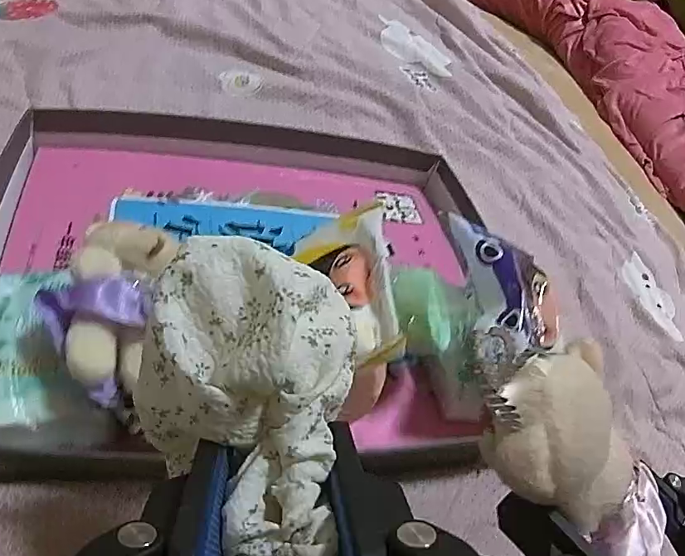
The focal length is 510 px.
<question>Please report the distance between the lens and the pink book located at (86, 191). Use a full sentence.</question>
<answer>In camera coordinates, the pink book located at (86, 191) has a depth of 28 cm.</answer>
<question>Depth check: which is nearer the camera, the tissue pack located at (12, 365) or the cream floral cloth located at (252, 357)? Use a full sentence.</question>
<answer>Of the tissue pack located at (12, 365) and the cream floral cloth located at (252, 357), nearest the camera position is the cream floral cloth.</answer>
<question>Find out if the purple ribbon located at (111, 299) is farther than 20 cm from the camera
Yes or no?</question>
<answer>no</answer>
<question>What's the camera depth reading for point (580, 237)? Tell me briefly.</question>
<answer>Point (580, 237) appears at a camera distance of 44 cm.</answer>
